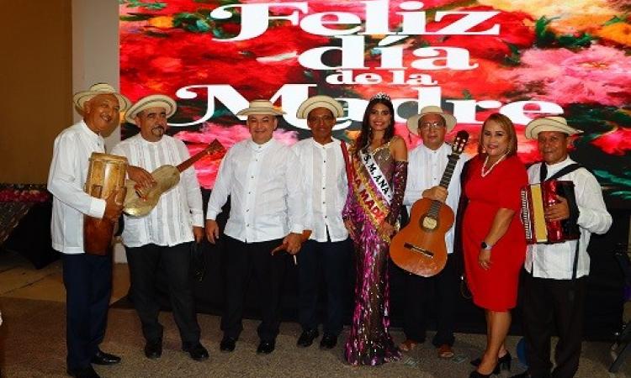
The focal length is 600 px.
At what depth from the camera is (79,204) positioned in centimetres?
315

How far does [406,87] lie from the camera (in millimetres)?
5387

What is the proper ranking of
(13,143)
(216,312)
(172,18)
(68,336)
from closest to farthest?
(68,336)
(216,312)
(172,18)
(13,143)

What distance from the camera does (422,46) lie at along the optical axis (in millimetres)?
5301

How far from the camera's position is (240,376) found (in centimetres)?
358

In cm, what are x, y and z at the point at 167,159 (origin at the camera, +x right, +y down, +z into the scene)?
(-92, -18, 372)

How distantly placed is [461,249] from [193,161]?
5.71ft

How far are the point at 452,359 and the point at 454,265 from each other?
0.61 meters

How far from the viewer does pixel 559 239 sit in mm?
3090

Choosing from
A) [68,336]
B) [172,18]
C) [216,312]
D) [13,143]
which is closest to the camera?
[68,336]

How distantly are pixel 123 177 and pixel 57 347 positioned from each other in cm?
148

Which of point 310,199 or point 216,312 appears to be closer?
point 310,199

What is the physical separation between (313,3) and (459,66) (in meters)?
1.43

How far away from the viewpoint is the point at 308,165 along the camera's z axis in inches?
155

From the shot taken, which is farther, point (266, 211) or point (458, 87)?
point (458, 87)

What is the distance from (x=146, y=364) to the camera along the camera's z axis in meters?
3.75

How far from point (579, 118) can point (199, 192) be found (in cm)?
330

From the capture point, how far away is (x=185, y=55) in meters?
5.74

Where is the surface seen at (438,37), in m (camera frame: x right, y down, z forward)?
(1.07, -1.32, 5.26)

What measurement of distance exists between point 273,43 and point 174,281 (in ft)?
8.76

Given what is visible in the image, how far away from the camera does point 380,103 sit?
142 inches

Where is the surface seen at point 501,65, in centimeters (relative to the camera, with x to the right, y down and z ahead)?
(160, -107, 518)

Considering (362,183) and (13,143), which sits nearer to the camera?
(362,183)
